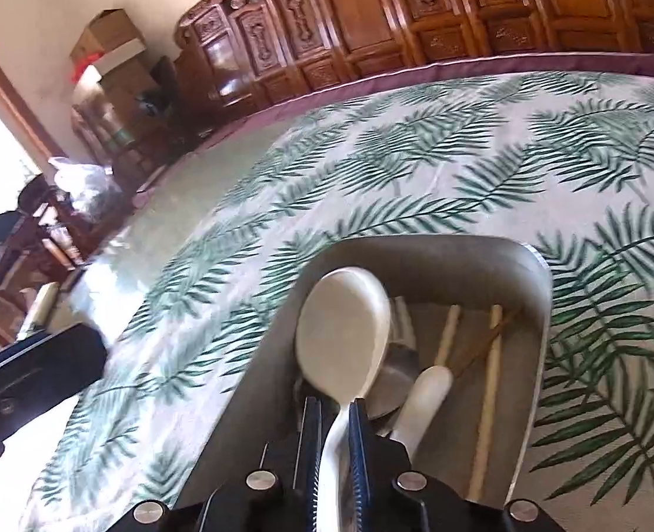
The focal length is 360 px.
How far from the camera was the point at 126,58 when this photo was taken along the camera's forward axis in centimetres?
143.2

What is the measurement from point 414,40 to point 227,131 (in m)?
0.846

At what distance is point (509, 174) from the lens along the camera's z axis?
10.29 inches

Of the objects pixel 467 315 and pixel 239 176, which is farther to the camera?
pixel 239 176

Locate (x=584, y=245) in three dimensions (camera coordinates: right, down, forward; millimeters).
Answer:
(158, -19, 183)

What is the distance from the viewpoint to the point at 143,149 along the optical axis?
153.5 centimetres

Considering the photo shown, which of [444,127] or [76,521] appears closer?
[76,521]

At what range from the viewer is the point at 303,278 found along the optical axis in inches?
7.33

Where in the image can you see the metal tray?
[534,372]

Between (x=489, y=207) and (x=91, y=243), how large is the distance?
153.1 centimetres

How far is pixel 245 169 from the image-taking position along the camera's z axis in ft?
1.789

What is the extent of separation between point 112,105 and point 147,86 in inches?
8.99

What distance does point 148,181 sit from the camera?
143.2 cm

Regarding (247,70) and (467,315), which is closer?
(467,315)

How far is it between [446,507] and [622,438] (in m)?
0.112

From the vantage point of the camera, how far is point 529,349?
152mm

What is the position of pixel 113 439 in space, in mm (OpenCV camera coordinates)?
(-186, 141, 245)

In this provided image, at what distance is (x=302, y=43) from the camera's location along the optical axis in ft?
3.968
